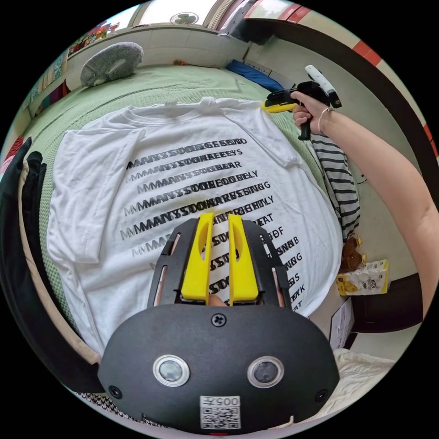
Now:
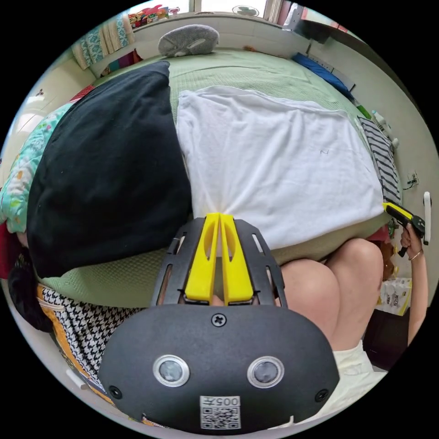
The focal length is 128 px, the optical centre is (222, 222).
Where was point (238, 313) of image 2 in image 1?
on the gripper
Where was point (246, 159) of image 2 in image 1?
[121, 303]
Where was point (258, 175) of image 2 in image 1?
hidden
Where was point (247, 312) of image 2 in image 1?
on the gripper
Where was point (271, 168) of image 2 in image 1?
hidden
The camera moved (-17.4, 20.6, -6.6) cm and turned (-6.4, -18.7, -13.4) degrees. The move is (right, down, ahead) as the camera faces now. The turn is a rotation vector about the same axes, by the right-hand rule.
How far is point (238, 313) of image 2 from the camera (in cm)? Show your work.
In image 1: it moves with the camera, so can't triangulate
Depth: about 5.0 cm
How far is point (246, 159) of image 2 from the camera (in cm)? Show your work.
In image 1: (121, 303)
Lens distortion: too large to triangulate
Depth: about 25.5 cm
